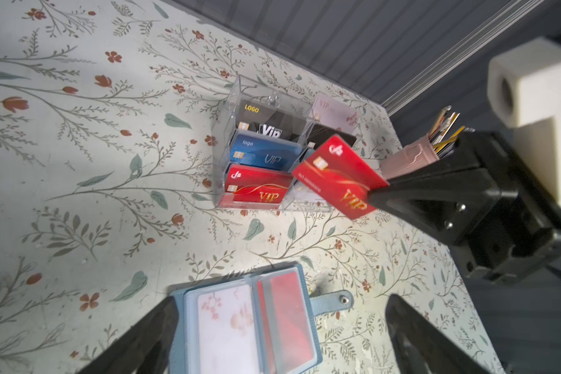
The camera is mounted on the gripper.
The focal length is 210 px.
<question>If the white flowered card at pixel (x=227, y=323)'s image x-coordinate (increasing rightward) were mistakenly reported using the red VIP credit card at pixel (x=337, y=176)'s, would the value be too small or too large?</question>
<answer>Too large</answer>
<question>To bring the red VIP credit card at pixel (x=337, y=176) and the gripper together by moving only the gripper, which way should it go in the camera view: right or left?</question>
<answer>Right</answer>
